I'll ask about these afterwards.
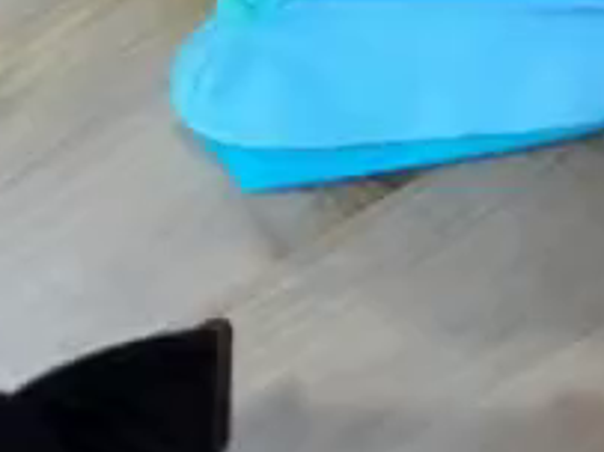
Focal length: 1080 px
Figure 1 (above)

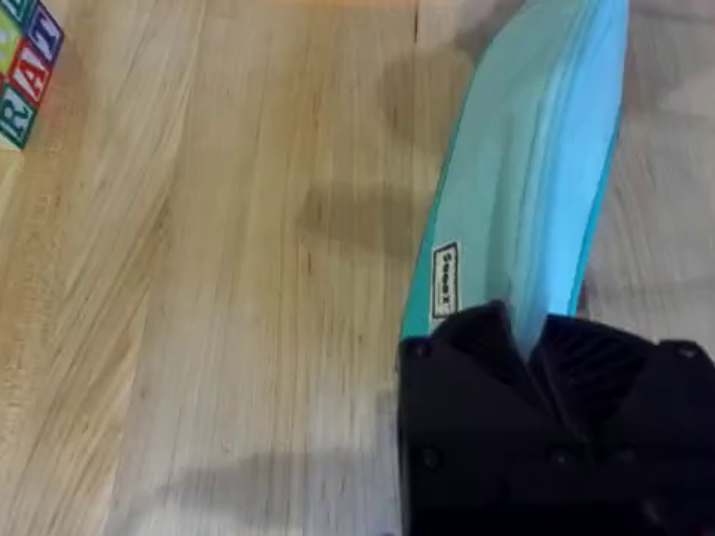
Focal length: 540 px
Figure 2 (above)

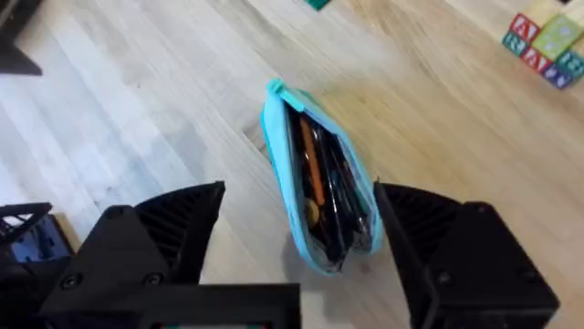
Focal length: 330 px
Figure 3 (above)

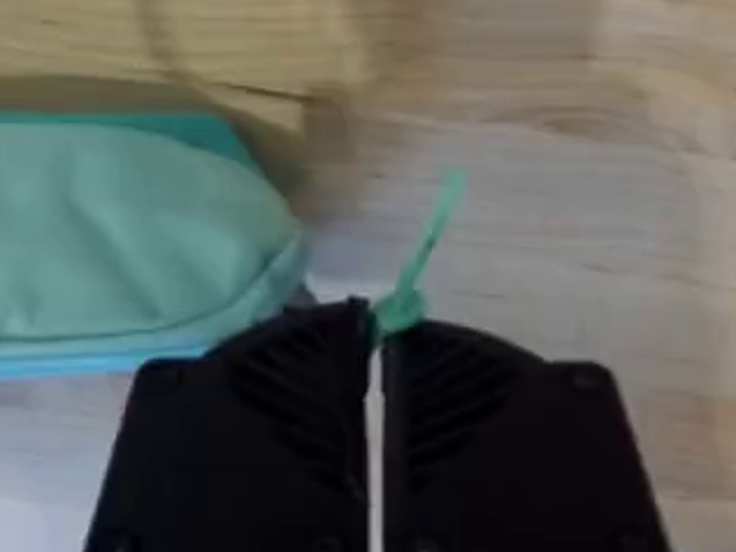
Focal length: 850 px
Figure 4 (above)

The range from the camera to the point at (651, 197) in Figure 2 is twenty-nine centimetres.
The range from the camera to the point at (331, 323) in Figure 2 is twenty-eight centimetres.
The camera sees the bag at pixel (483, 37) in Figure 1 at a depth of thirty-nine centimetres.
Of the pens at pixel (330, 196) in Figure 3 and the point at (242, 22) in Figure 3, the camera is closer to the pens at pixel (330, 196) in Figure 3.
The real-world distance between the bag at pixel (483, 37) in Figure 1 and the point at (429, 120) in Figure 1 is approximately five centimetres.
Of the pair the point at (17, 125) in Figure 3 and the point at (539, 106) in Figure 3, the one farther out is the point at (17, 125) in Figure 3.
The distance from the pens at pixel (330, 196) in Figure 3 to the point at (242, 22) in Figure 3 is thirty centimetres.
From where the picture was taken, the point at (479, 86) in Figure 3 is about forty-one centimetres away.
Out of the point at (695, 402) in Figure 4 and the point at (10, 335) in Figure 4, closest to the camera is the point at (10, 335) in Figure 4.
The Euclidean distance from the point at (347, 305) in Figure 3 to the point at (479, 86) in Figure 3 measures thirty-one centimetres.
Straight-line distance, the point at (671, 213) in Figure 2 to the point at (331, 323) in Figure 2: nineteen centimetres.
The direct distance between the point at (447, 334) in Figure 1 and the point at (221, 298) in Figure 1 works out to ten centimetres.
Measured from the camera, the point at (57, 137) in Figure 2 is thirty-three centimetres away.
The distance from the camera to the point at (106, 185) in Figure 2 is thirty-two centimetres.
